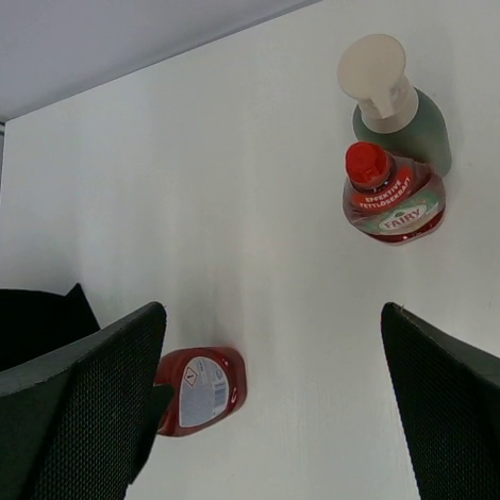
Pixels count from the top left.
Is the red cap less than 0.31 m from the gripper's fingertips? Return JSON.
Answer: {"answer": true}
Is the red bottle seen at <206, 377> less than 0.17 m from the gripper's fingertips? Return JSON.
Answer: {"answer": false}
